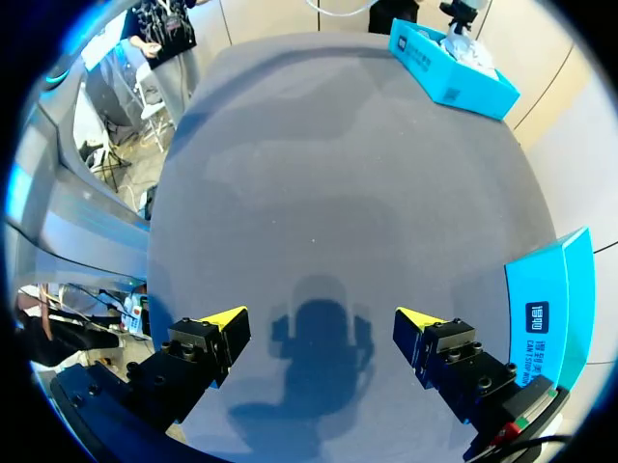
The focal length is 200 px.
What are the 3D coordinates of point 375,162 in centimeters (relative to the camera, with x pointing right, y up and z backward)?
(8.6, 12.3, -31.2)

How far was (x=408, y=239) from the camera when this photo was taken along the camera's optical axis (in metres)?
0.28

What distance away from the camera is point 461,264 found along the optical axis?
0.27m

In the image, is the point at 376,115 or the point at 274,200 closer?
the point at 274,200

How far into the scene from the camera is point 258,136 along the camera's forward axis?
329mm

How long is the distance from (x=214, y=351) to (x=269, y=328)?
7.59 inches

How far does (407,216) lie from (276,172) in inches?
8.47

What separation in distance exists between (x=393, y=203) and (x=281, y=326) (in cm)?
23.8

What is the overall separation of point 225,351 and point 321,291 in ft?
0.61

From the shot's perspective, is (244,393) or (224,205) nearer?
(244,393)

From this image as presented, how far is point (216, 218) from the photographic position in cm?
28.5

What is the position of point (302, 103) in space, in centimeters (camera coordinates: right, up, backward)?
(-4.2, 27.8, -35.5)

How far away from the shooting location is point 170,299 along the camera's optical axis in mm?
248

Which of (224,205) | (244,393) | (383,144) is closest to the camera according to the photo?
(244,393)

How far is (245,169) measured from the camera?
309mm

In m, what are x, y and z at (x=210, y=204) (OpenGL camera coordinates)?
(-0.181, 0.052, -0.292)

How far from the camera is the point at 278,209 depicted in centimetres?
28.8

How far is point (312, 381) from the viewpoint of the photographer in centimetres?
22.3

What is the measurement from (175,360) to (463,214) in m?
0.39

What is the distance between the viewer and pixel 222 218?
0.935 ft

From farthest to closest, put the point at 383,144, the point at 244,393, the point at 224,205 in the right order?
the point at 383,144 > the point at 224,205 > the point at 244,393

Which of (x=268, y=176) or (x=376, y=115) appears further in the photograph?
(x=376, y=115)
